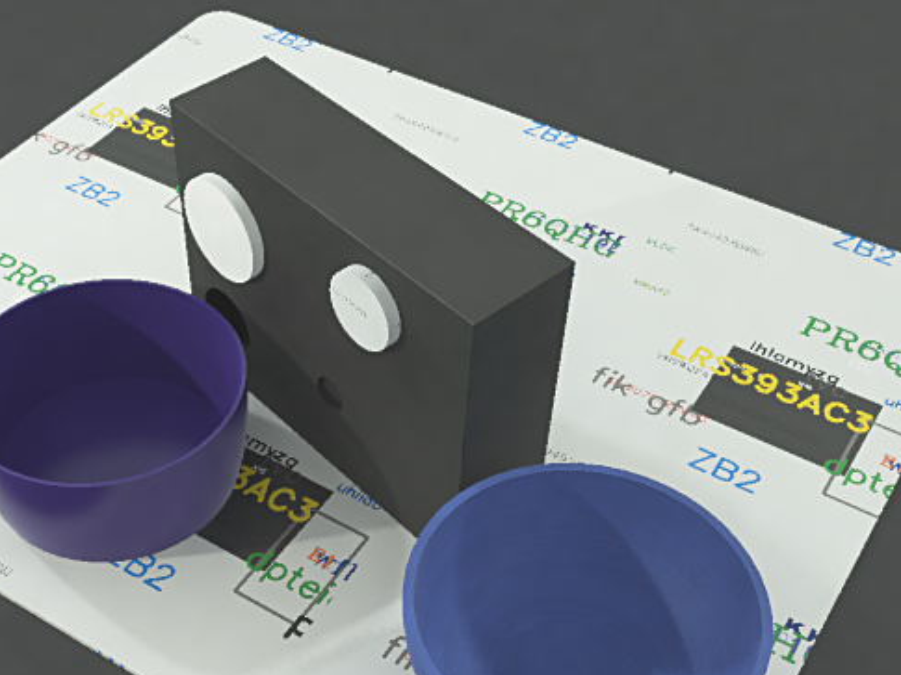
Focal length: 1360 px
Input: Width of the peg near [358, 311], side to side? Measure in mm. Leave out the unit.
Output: 36
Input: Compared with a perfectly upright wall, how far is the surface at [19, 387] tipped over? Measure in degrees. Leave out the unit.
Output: 10
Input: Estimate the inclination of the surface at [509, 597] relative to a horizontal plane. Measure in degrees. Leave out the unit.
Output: 39
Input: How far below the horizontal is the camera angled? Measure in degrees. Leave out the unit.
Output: 43
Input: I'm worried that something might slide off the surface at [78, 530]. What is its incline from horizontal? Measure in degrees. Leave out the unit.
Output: 84
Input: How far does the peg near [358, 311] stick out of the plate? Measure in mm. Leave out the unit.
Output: 7
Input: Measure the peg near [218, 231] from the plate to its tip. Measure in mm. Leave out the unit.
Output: 6
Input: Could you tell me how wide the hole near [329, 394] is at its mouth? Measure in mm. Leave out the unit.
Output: 18
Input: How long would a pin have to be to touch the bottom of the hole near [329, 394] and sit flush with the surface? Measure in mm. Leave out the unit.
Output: 3
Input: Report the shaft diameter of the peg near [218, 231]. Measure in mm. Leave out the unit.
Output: 51
